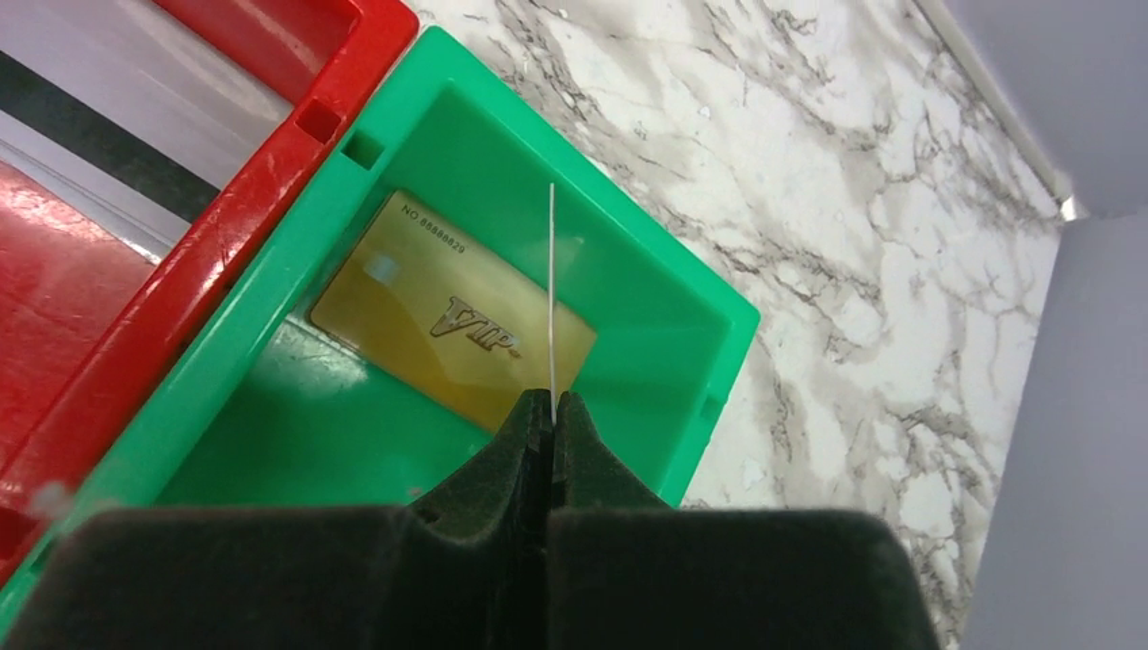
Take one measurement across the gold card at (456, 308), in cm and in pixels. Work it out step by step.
Actual size: about 5.4 cm
Endpoints: (406, 381), (494, 254)
Apparent size = sqrt((494 - 406)^2 + (381 - 254)^2) = 155 px
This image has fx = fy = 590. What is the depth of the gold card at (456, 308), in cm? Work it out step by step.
Distance from the camera = focal length * actual size / apparent size = 590 * 5.4 / 155 = 20.6 cm
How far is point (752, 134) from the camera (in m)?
0.29
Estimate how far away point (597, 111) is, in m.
0.24
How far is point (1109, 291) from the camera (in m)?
0.43
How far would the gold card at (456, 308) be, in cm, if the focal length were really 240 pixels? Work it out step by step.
Distance from the camera = focal length * actual size / apparent size = 240 * 5.4 / 155 = 8.4 cm
